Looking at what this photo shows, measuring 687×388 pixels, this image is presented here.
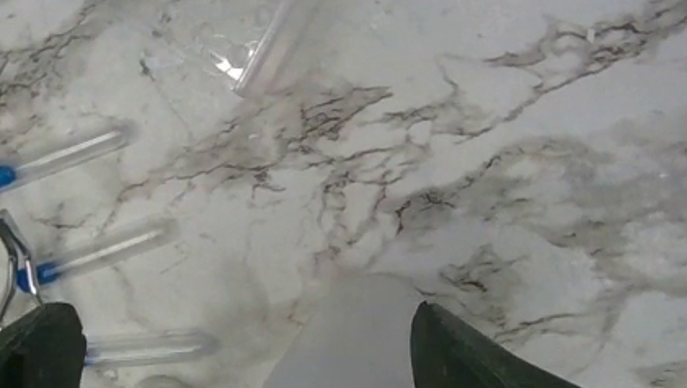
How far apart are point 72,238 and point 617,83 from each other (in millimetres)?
251

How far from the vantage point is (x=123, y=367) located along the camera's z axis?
0.342m

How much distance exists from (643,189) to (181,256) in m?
0.199

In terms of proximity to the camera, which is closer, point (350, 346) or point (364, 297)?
point (350, 346)

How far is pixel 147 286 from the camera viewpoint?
33.3 cm

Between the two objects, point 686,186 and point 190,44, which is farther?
point 190,44

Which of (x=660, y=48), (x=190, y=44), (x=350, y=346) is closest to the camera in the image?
(x=350, y=346)

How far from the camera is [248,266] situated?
0.322 meters

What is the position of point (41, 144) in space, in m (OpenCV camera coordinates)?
(-0.146, -0.024, 0.331)

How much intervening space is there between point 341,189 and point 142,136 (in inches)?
3.76

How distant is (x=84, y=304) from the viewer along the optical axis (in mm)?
341

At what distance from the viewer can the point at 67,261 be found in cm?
33.5

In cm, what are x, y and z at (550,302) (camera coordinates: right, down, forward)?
(8.5, 4.5, 30.3)

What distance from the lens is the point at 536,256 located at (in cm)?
30.1

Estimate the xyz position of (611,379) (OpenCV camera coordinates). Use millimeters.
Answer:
(110, 77, 303)

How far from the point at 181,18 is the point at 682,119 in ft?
0.678

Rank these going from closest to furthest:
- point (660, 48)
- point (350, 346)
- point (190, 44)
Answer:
point (350, 346), point (660, 48), point (190, 44)

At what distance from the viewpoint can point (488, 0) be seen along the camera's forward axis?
0.288m

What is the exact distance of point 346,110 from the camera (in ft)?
0.997

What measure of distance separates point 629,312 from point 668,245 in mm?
31

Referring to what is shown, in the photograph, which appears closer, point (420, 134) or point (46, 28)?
point (420, 134)

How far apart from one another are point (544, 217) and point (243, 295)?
0.136 meters

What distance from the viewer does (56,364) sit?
0.127 meters
